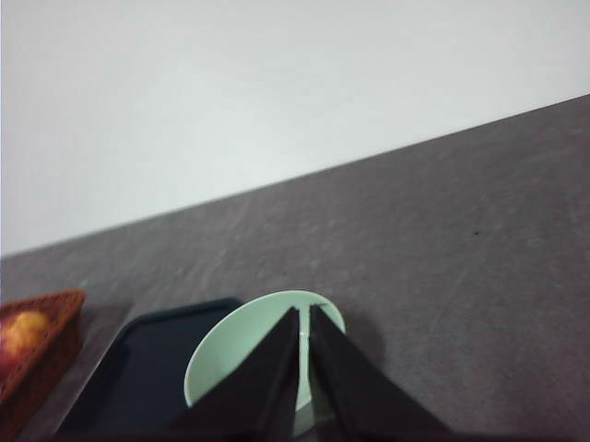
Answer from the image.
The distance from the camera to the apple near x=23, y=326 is 47 centimetres.
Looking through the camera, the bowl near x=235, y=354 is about 38 centimetres away.
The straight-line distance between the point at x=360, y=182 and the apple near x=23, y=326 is 48 centimetres.
